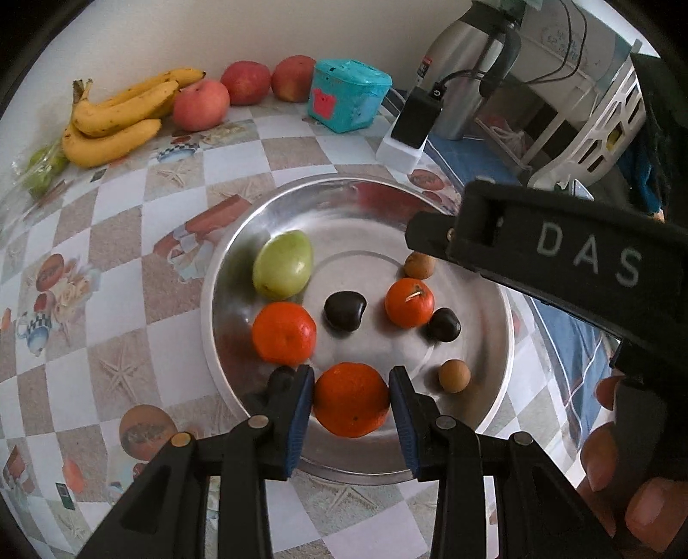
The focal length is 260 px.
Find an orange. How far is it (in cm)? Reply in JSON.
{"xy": [349, 394], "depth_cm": 10.9}
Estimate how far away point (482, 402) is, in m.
0.173
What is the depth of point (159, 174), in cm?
20.2
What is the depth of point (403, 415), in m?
0.087
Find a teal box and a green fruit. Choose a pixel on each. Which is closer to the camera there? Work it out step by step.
Teal box: pixel (347, 90), depth ≈ 23.0 cm
Green fruit: pixel (283, 266), depth ≈ 16.5 cm
Comparison: 16.5 < 23.0
Answer: green fruit
